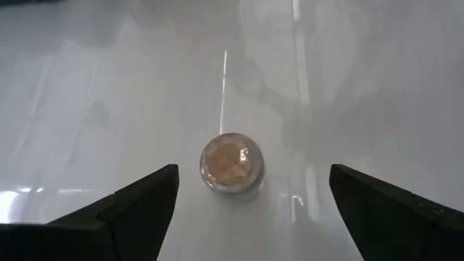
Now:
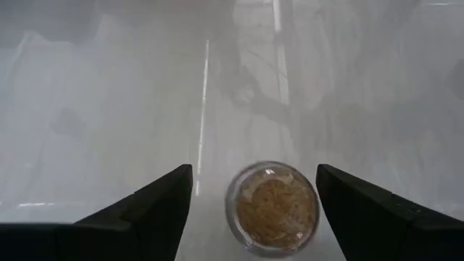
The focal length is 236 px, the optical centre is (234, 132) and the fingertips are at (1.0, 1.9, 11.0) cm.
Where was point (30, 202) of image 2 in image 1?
[67, 188]
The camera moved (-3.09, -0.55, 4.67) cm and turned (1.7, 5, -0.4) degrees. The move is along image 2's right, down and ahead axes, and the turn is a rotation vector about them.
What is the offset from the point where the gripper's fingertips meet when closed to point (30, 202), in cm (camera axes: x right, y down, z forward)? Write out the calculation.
In image 1: (67, 188)
Lens distortion: small
Corrected for the turn = (67, 188) rotated by (-1.7, -5, 0.4) degrees = (32, 198)
Parallax in y = 198 - 202 = -4 px, too small to triangulate
Depth by eye: about 14.7 cm
Right of the camera: about -12.9 cm
Down from the camera: about 4.4 cm
From the fingertips = (right, down, depth) - fingertips = (-12.9, 4.4, 14.7) - (1.0, 1.9, 11.0) = (-13.9, 2.5, 3.7) cm
Between the fingers? no
